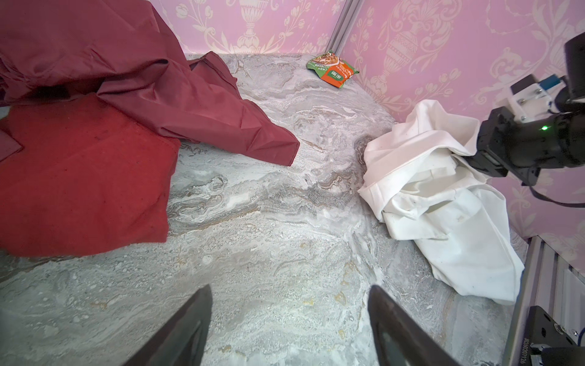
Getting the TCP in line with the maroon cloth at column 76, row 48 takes 7.7 inches to the left and 4.1 inches up.
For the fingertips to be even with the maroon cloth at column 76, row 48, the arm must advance 6.3 inches.
